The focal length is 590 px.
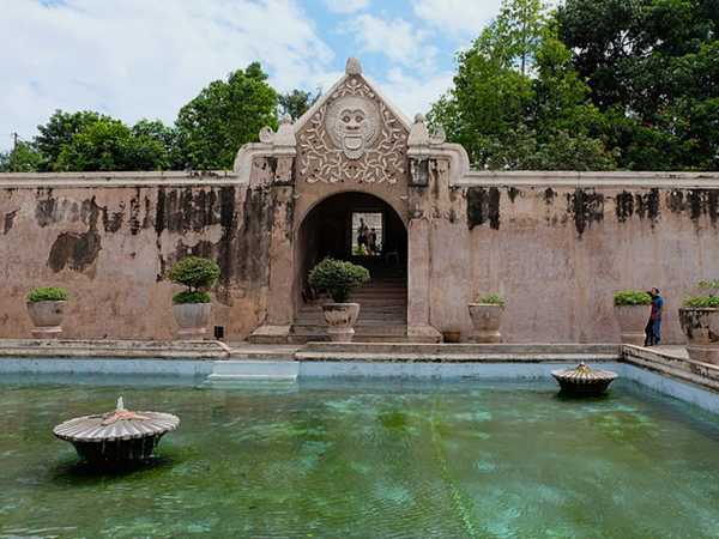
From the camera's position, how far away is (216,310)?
1060cm

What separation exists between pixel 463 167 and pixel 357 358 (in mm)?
4752

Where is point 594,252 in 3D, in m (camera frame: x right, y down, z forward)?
(4.17, -0.31, 10.47)

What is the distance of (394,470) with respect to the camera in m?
3.77

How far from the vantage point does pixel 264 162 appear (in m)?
10.8

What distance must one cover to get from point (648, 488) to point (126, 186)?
9.97 metres

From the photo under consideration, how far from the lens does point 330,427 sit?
192 inches

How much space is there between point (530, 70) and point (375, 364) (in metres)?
14.0

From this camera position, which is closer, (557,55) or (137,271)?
(137,271)

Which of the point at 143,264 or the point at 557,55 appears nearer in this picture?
the point at 143,264

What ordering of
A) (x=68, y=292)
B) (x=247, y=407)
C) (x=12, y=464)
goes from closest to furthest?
(x=12, y=464) → (x=247, y=407) → (x=68, y=292)

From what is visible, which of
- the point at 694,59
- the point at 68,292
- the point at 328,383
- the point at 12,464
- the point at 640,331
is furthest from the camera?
the point at 694,59

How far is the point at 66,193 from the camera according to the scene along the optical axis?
36.0 ft

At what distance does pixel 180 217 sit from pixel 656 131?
45.2 feet

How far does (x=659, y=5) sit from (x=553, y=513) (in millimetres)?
19795

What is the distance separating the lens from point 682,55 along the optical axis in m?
18.5

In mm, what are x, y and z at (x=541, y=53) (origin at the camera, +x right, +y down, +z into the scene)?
(5435, -6476, 17719)

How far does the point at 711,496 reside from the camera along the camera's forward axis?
3.28 metres

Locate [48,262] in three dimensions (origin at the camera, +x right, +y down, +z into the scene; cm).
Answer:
(-573, -12, 1091)

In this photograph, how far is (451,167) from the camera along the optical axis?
10.6 m

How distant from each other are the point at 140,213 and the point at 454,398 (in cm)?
725

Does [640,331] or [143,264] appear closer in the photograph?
[640,331]

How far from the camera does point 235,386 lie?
22.5 ft
